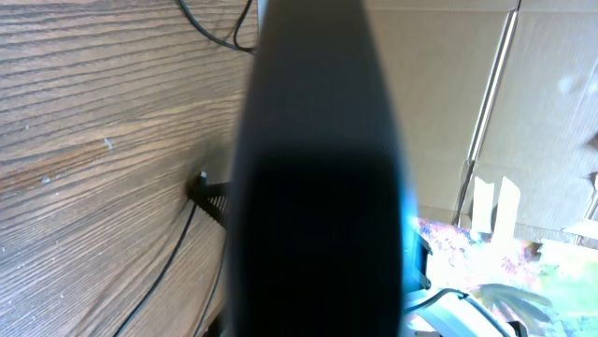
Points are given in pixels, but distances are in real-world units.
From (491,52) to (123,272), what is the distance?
0.900 metres

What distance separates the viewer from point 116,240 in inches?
11.84

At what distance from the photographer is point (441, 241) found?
0.961 metres

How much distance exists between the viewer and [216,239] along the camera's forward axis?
0.476 meters

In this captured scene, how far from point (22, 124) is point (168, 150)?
0.466ft

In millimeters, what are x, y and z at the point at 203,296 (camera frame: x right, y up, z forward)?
(-149, -196, 467)

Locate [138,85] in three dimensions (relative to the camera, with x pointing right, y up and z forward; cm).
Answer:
(-15.7, 8.1, 29.4)

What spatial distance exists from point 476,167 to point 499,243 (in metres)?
0.255

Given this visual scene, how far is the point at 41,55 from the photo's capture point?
0.215 metres

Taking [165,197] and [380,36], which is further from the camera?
[380,36]

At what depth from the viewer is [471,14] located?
0.751m

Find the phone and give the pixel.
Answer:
[318,187]

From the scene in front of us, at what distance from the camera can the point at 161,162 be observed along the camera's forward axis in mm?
338

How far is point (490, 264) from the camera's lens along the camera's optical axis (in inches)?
36.79

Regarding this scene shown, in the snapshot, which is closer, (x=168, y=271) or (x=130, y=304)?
(x=130, y=304)

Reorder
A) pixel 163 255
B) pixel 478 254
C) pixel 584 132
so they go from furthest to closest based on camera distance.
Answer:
pixel 478 254
pixel 584 132
pixel 163 255

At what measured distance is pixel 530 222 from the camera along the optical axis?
858mm

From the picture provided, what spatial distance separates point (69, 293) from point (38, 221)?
77mm
